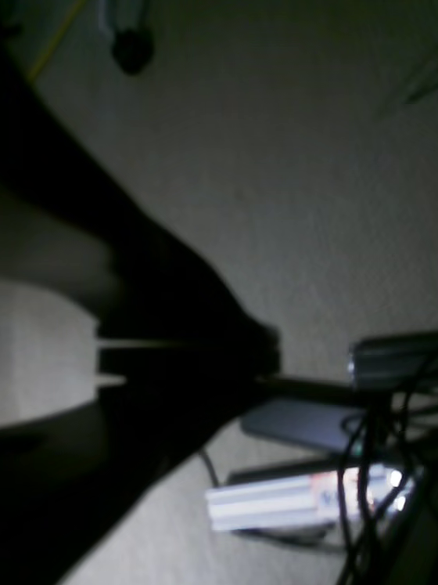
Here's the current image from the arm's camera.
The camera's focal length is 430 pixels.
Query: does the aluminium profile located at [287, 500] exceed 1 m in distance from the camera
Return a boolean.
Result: False
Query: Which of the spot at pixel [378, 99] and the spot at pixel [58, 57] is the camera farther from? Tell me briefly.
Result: The spot at pixel [58, 57] is the farther one.
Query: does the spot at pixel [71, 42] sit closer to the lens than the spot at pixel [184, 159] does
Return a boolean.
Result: False
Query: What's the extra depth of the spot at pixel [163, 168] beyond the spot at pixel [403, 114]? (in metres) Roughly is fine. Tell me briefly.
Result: 0.26 m farther.
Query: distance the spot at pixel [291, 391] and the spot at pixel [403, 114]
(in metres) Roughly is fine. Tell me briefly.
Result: 0.42 m
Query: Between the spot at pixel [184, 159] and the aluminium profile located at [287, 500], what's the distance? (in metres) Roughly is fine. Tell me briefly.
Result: About 0.64 m apart.
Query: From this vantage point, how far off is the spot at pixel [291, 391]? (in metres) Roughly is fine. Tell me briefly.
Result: Roughly 0.63 m from the viewpoint.
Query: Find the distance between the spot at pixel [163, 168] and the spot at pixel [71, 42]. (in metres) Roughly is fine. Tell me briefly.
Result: My estimate is 0.52 m.
